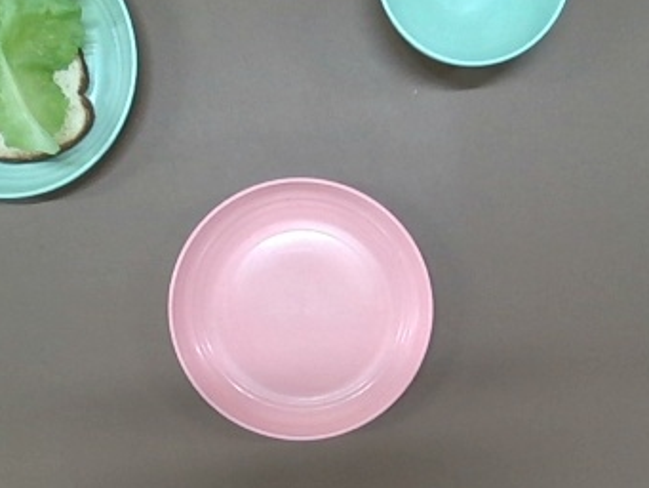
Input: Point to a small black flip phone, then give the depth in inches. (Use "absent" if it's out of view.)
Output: absent
